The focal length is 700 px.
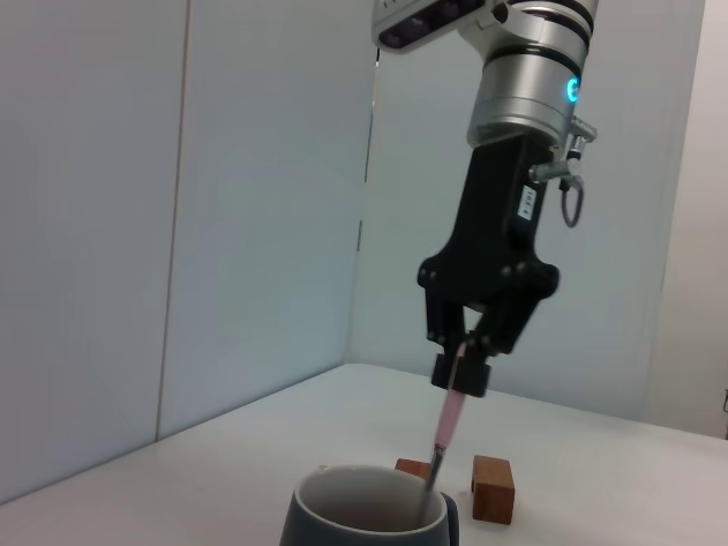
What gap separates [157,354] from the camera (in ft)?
2.042

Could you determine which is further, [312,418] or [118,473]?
[312,418]

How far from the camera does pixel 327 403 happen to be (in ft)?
2.631

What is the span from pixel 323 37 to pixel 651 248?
18.68 inches

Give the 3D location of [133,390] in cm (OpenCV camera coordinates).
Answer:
(-19.7, 10.0, 60.0)

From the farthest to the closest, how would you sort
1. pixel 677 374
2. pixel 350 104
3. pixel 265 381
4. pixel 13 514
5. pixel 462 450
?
pixel 677 374 > pixel 350 104 > pixel 265 381 > pixel 462 450 > pixel 13 514

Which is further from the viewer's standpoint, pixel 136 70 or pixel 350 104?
pixel 350 104

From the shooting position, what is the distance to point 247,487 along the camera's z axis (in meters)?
0.565

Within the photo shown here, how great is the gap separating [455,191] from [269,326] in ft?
1.063

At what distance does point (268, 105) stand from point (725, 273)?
84.19 inches

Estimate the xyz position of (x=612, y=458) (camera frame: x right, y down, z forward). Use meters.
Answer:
(0.249, 0.187, 0.714)

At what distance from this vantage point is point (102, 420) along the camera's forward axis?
57.3 centimetres

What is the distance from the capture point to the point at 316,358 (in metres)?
0.913

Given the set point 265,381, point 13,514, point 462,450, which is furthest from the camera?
point 265,381

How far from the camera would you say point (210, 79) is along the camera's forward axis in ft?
2.091

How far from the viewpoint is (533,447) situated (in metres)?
0.728

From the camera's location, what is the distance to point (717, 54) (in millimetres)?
2418

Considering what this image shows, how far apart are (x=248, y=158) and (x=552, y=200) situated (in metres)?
0.411

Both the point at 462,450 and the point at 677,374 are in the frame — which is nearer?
the point at 462,450

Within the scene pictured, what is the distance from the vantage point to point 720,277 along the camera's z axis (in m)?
2.412

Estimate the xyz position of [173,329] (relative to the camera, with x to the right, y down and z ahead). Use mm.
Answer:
(-173, 51, 638)

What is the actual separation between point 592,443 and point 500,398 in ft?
0.517

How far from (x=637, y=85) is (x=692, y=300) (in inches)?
70.69
